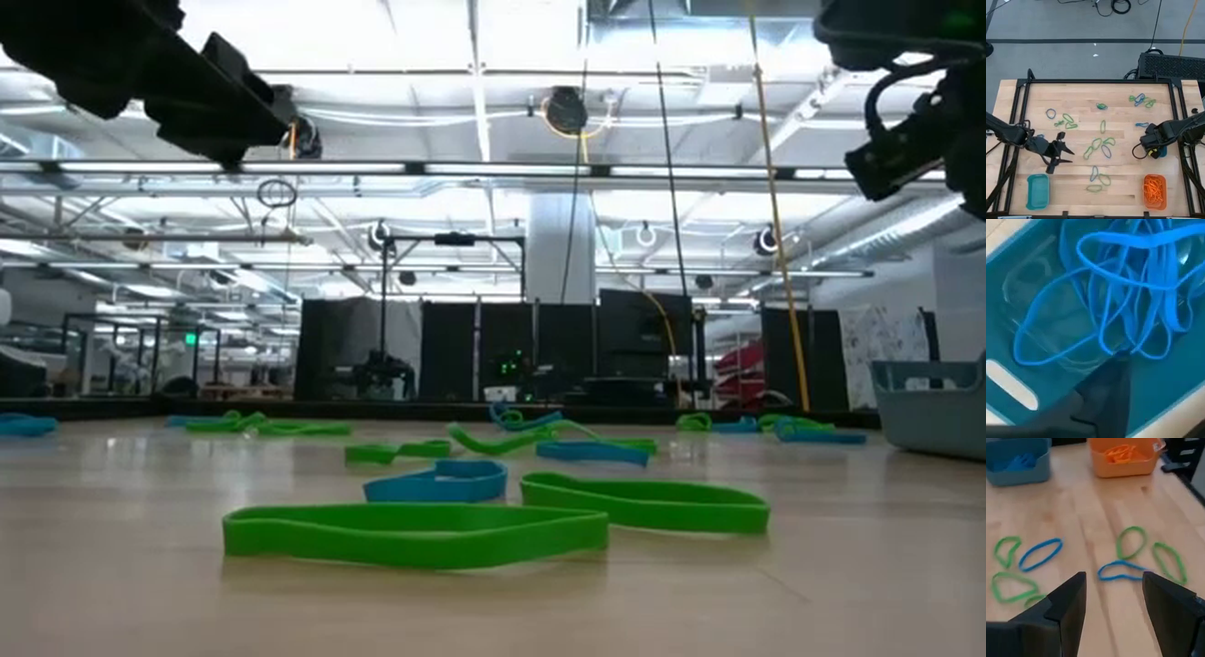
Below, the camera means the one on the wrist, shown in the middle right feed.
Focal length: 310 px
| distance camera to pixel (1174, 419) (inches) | 8.8 |
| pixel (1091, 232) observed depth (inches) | 6.3 |
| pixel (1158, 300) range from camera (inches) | 6.4 |
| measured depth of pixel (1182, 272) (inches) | 6.6 |
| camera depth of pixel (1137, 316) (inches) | 6.7 |
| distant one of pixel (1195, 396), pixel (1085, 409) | pixel (1195, 396) |
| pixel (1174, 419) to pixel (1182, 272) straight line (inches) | 4.5 |
